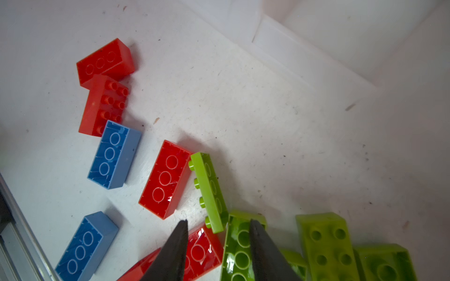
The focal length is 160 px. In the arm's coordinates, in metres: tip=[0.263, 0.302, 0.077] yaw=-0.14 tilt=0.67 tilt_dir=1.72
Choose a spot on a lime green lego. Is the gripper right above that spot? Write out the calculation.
Lime green lego: pixel (322, 228)
Going straight down, the gripper lands at: (227, 208)
Gap right in the image ~ 0.075 m
Gap up in the image ~ -0.011 m
Image right, in the arm's axes = (cos(yaw), sin(yaw)) = (cos(-0.14), sin(-0.14)) = (0.990, -0.140)
Image up, in the arm's axes = (-sin(yaw), cos(yaw)) = (0.140, 0.990)
Move = gap right * image right + gap up * image up = 0.075 * (0.990, -0.140) + (-0.011) * (0.140, 0.990) = (0.073, -0.021) m
New position = tip + move = (0.263, 0.302) + (0.073, -0.021) = (0.336, 0.281) m
Length of the move = sqrt(0.073**2 + (-0.021)**2) = 0.076 m
Lined up (within 0.02 m)? 0.076 >= 0.02, so no
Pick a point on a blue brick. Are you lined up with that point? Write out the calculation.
Blue brick: pixel (97, 230)
Going straight down, the gripper lands at: (227, 208)
Gap right in the image ~ -0.133 m
Gap up in the image ~ -0.024 m
Image right, in the arm's axes = (cos(yaw), sin(yaw)) = (cos(-0.14), sin(-0.14)) = (0.990, -0.140)
Image up, in the arm's axes = (-sin(yaw), cos(yaw)) = (0.140, 0.990)
Move = gap right * image right + gap up * image up = -0.133 * (0.990, -0.140) + (-0.024) * (0.140, 0.990) = (-0.135, -0.005) m
New position = tip + move = (0.263, 0.302) + (-0.135, -0.005) = (0.128, 0.297) m
Length of the move = sqrt((-0.135)**2 + (-0.005)**2) = 0.135 m
Lined up (within 0.02 m)? 0.135 >= 0.02, so no
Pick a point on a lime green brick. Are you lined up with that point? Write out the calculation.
Lime green brick: pixel (383, 261)
Going straight down, the gripper lands at: (227, 208)
Gap right in the image ~ 0.118 m
Gap up in the image ~ -0.033 m
Image right, in the arm's axes = (cos(yaw), sin(yaw)) = (cos(-0.14), sin(-0.14)) = (0.990, -0.140)
Image up, in the arm's axes = (-sin(yaw), cos(yaw)) = (0.140, 0.990)
Move = gap right * image right + gap up * image up = 0.118 * (0.990, -0.140) + (-0.033) * (0.140, 0.990) = (0.112, -0.049) m
New position = tip + move = (0.263, 0.302) + (0.112, -0.049) = (0.375, 0.253) m
Length of the move = sqrt(0.112**2 + (-0.049)**2) = 0.122 m
Lined up (within 0.02 m)? 0.122 >= 0.02, so no
